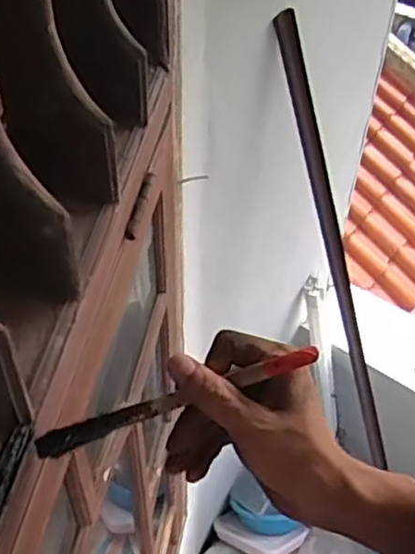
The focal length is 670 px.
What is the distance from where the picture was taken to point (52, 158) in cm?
51.2

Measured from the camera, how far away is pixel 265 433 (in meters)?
0.38

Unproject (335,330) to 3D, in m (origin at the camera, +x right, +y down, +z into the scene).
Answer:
(0.347, 0.145, 1.851)

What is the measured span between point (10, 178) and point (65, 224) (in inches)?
1.85

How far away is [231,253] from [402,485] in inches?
54.75

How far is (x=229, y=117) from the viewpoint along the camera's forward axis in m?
1.49

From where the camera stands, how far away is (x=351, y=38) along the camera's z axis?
1404 millimetres

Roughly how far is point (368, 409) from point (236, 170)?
2.093ft

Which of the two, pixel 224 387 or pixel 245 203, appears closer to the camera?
pixel 224 387

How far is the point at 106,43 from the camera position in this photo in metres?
0.56

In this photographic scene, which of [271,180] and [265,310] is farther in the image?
[265,310]

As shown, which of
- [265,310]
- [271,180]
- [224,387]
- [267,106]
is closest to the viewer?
[224,387]

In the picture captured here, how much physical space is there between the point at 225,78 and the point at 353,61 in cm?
30.7

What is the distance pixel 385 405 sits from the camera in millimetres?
1587

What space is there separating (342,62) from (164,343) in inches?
34.53

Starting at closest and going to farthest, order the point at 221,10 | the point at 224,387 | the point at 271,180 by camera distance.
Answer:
1. the point at 224,387
2. the point at 221,10
3. the point at 271,180

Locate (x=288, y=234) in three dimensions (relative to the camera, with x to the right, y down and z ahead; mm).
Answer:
(211, -111, 1746)

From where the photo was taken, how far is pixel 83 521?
2.070 ft

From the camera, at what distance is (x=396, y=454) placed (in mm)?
1579

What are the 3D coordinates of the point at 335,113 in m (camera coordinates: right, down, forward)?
(0.306, -0.390, 1.586)

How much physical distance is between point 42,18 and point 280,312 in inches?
58.19

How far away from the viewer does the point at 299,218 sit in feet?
5.62

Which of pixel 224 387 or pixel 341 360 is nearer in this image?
pixel 224 387
